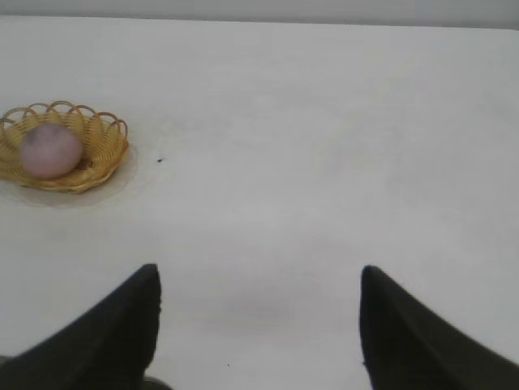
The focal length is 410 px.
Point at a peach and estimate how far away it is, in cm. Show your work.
Position in the image: (50, 150)
Endpoints: (27, 173), (70, 130)
Apparent size = √((70 - 27)² + (173 - 130)²) = 61 px
Actual size ≈ 5.6 cm
Depth = focal length · actual size / apparent size = 410 · 5.6 / 61 = 37.6 cm
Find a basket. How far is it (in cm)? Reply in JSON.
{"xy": [105, 150], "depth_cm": 42.9}
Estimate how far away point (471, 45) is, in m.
0.57
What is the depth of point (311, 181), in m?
0.41
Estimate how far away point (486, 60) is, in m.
0.54
